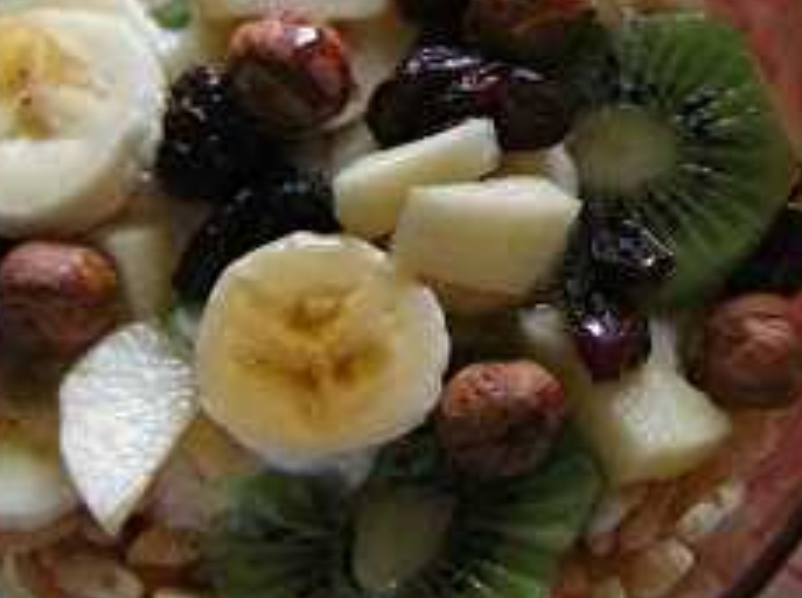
**Depth to the point at (667, 299), please.**
~39.9 centimeters

**Distance of the banana slice at (320, 351) relative to the apple slice at (124, 417)?**
~2.6 centimeters

**Quick sanity check: the hazelnut at (499, 417) more than 66 centimeters out from the camera?**
No

**For this image, is the dried fruit piece at (467, 96) less than 60 centimeters away from the camera?**
Yes

**Estimate the distance between the camera and the apple slice at (124, 417).**
~38.1 centimeters

**What distance is there between the hazelnut at (499, 417) and the dried fruit piece at (467, 96)?**
~4.2 centimeters

**How far away does the point at (751, 522) sit from the point where this was shot?**
~38.4 centimeters

**Estimate, in the real 3D scene, the distance from the dried cranberry at (600, 316) to the point at (260, 368).**
~4.2 centimeters

